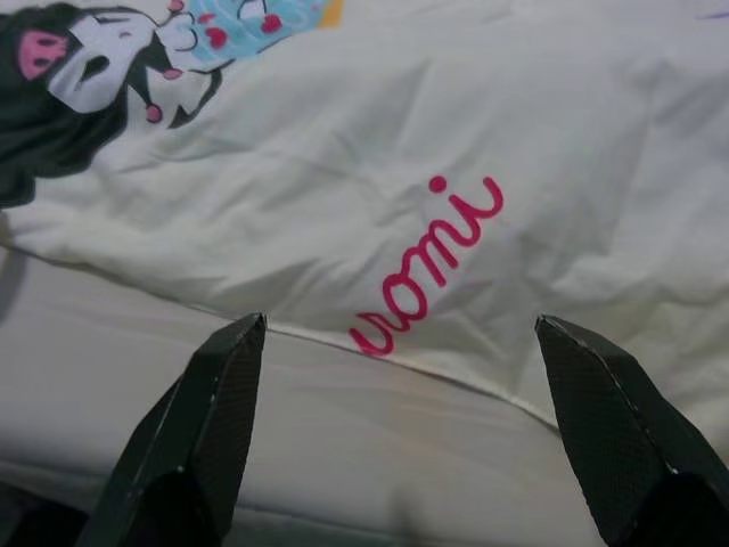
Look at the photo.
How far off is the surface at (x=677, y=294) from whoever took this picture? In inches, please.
Approximately 6.6 in

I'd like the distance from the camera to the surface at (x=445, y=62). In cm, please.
Approximately 20.8 cm

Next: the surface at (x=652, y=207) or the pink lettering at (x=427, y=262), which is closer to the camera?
The surface at (x=652, y=207)

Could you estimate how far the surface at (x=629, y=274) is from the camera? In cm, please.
Approximately 17.3 cm

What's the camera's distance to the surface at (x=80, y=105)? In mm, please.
Approximately 289 mm

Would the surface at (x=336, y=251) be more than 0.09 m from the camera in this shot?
Yes

